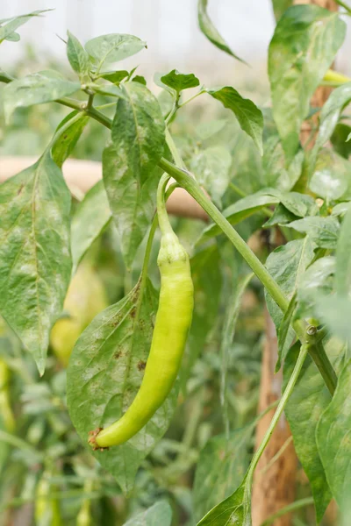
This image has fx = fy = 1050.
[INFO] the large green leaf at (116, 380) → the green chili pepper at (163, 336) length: 86mm
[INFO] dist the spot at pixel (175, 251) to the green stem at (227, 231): 25mm
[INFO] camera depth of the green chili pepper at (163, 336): 473mm
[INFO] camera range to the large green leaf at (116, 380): 550mm
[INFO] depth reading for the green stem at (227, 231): 479mm
